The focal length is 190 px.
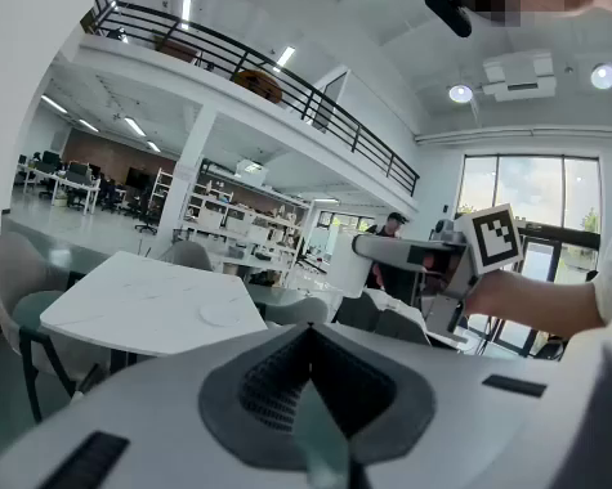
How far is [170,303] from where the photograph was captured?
64.8cm

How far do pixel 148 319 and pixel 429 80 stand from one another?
6.266 metres

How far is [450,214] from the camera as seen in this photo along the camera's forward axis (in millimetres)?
4225

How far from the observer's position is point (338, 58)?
121.10 inches

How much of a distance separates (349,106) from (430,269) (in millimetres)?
4633

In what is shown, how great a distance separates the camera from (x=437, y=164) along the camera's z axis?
4.593m

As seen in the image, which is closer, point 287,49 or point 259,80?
point 259,80

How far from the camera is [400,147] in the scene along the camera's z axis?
14.826 feet

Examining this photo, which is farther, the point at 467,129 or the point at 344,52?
the point at 467,129

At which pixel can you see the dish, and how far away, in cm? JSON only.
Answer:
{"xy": [218, 313], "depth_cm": 72.5}

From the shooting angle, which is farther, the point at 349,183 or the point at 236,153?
the point at 236,153

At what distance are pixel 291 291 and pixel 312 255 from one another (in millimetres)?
3966

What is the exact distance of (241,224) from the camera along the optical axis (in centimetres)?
320.7

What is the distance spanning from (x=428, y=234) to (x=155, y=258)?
5728 millimetres

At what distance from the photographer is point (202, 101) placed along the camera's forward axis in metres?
2.086

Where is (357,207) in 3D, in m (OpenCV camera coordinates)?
(1.780, -1.255, 6.482)

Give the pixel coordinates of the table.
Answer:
[112,301]

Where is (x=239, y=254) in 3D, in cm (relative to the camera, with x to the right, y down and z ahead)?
(-110.5, 16.9, 312.8)

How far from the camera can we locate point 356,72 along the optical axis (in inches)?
131.45
